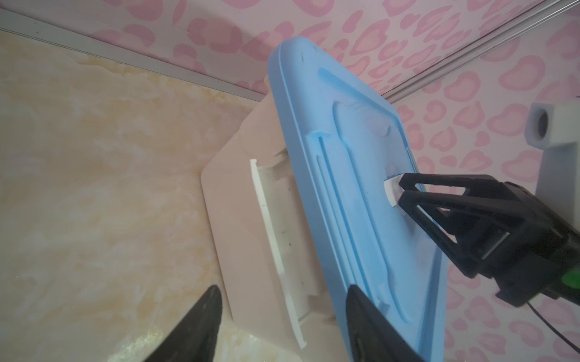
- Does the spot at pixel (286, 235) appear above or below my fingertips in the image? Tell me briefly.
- In the image, the spot at pixel (286, 235) is above the fingertips.
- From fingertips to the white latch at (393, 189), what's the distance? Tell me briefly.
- The straight-line distance between the gripper tips and the white latch at (393, 189) is 6.4 inches.
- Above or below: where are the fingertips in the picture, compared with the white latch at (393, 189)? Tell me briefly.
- In the picture, the fingertips are below the white latch at (393, 189).
